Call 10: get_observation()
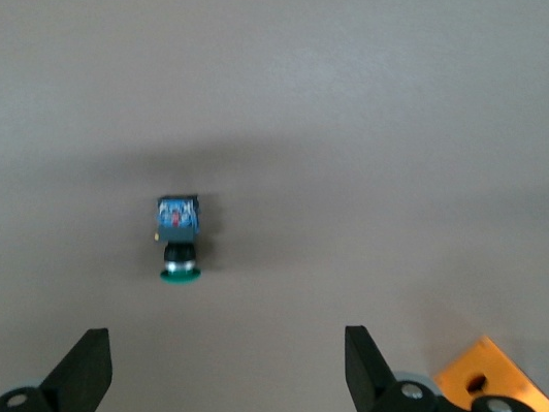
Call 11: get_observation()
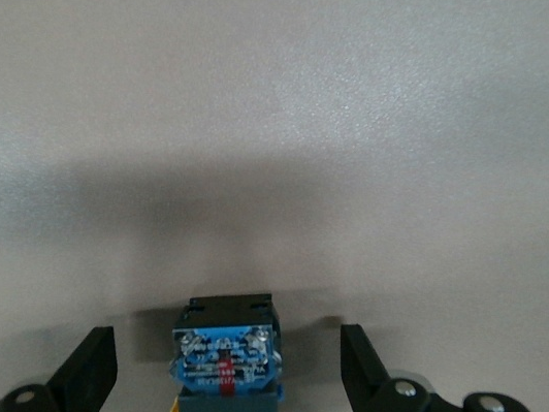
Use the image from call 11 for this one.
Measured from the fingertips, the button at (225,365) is 42 mm away.
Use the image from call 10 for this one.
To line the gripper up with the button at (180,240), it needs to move 53 mm to the left.
